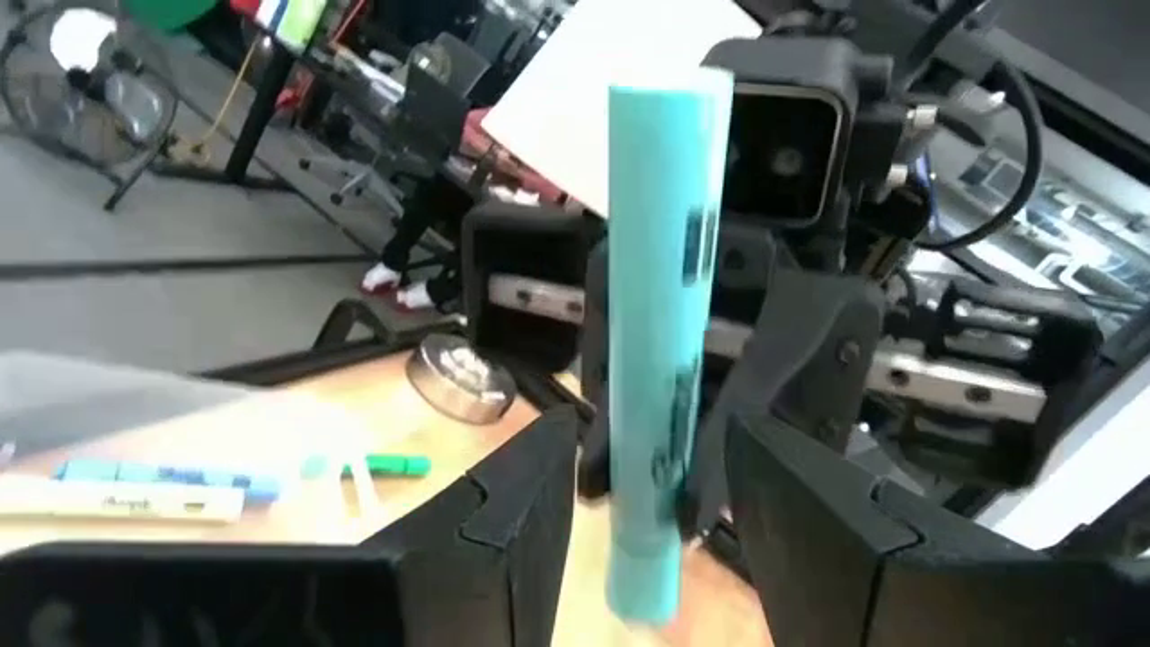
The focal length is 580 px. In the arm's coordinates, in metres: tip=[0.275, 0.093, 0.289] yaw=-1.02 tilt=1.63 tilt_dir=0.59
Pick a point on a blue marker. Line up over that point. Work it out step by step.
Blue marker: pixel (669, 115)
Going straight down, the gripper lands at: (633, 430)
Offset right in the picture ≈ -0.030 m (measured parallel to the ground, though from here the point appears right of the landing spot)
Offset up in the picture ≈ -0.013 m (measured parallel to the ground, though from here the point appears above the landing spot)
Picture right, in the arm's axes = (cos(yaw), sin(yaw)) = (cos(-1.02), sin(-1.02)) = (0.523, -0.852)
Picture up, in the arm's axes = (-sin(yaw), cos(yaw)) = (0.852, 0.523)
Move = offset right * picture right + offset up * picture up = -0.030 * (0.523, -0.852) + (-0.013) * (0.852, 0.523) = (-0.027, 0.019) m
Target = tip + move = (0.275, 0.093) + (-0.027, 0.019) = (0.248, 0.112) m
Distance to move = sqrt((-0.027)^2 + 0.019^2) = 0.033 m
Lined up before moving (within 0.02 m)? 0.033 >= 0.02, so no
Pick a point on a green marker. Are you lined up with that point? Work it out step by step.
Green marker: pixel (385, 464)
Going straight down, the gripper lands at: (633, 430)
Offset right in the picture ≈ -0.031 m
Offset up in the picture ≈ 0.347 m (measured parallel to the ground, though from here the point appears below the landing spot)
Picture right, in the arm's axes = (cos(yaw), sin(yaw)) = (cos(-1.02), sin(-1.02)) = (0.523, -0.852)
Picture up, in the arm's axes = (-sin(yaw), cos(yaw)) = (0.852, 0.523)
Move = offset right * picture right + offset up * picture up = -0.031 * (0.523, -0.852) + 0.347 * (0.852, 0.523) = (0.279, 0.208) m
Target = tip + move = (0.275, 0.093) + (0.279, 0.208) = (0.554, 0.301) m
Distance to move = sqrt(0.279^2 + 0.208^2) = 0.348 m
Lined up (within 0.02 m)? 0.348 >= 0.02, so no
